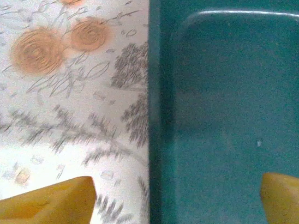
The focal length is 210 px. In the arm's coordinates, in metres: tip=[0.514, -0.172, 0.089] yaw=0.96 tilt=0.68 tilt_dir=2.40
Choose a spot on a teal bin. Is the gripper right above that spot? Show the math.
Teal bin: pixel (242, 112)
Going straight down, the gripper lands at: (168, 174)
Offset right in the picture ≈ 0.059 m
Offset up in the picture ≈ 0.044 m
Picture right, in the arm's axes = (cos(yaw), sin(yaw)) = (cos(0.96), sin(0.96)) = (0.574, 0.819)
Picture up, in the arm's axes = (-sin(yaw), cos(yaw)) = (-0.819, 0.574)
Move = offset right * picture right + offset up * picture up = 0.059 * (0.574, 0.819) + 0.044 * (-0.819, 0.574) = (-0.002, 0.074) m
New position = tip + move = (0.514, -0.172) + (-0.002, 0.074) = (0.512, -0.098) m
Length of the move = sqrt((-0.002)^2 + 0.074^2) = 0.074 m
Lined up (within 0.02 m)? 0.074 >= 0.02, so no
